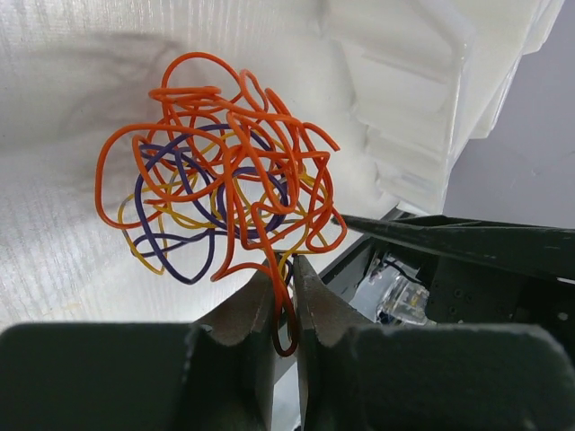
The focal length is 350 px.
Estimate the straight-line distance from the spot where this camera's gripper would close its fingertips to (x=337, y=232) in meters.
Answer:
0.236

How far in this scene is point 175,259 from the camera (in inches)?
7.19

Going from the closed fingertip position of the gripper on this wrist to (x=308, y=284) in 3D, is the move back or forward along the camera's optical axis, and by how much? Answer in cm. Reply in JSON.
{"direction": "back", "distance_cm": 4.3}

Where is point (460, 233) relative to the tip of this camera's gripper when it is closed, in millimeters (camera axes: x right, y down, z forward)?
(78, -12, 7)

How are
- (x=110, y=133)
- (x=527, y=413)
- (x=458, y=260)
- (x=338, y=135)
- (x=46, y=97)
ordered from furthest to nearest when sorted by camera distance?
1. (x=338, y=135)
2. (x=458, y=260)
3. (x=110, y=133)
4. (x=46, y=97)
5. (x=527, y=413)

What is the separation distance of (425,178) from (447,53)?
0.163 metres

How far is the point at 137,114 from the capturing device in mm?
126

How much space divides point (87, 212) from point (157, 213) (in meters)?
0.025

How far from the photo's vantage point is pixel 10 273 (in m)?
0.116

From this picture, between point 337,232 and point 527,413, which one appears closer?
point 527,413

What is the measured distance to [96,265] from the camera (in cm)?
14.3

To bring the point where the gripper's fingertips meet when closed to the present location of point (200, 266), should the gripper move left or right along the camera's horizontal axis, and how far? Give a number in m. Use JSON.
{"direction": "left", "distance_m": 0.050}

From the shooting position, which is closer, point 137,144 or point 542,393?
point 542,393

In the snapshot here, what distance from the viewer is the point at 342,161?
300 millimetres

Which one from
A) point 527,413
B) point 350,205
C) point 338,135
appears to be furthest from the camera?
point 350,205

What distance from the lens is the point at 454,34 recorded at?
0.141 m

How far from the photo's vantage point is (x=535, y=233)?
0.477ft

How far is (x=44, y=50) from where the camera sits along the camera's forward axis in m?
0.094

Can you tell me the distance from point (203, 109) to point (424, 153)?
0.174 meters

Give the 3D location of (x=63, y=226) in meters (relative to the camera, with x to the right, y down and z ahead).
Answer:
(-0.080, 0.002, 0.123)

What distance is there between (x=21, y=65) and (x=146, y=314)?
12.9 cm

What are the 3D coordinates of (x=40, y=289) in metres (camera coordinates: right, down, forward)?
(-0.091, 0.025, 0.128)

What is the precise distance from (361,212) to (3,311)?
1.176 feet

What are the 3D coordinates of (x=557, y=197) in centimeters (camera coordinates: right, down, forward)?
(56.3, -4.9, 73.2)

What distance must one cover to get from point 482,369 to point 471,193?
903 mm

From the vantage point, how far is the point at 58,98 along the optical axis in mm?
103

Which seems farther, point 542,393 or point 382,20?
point 382,20
